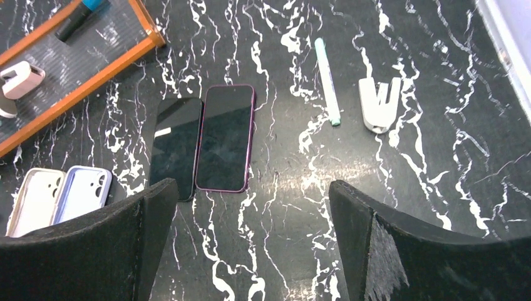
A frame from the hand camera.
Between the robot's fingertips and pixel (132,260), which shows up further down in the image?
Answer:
pixel (132,260)
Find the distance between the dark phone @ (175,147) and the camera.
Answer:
37.7 centimeters
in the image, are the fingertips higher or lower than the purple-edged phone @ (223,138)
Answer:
lower
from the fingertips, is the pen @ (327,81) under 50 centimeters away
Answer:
yes
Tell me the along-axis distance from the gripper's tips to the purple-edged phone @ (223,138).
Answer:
16.6 centimeters
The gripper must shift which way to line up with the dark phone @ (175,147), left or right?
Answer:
left
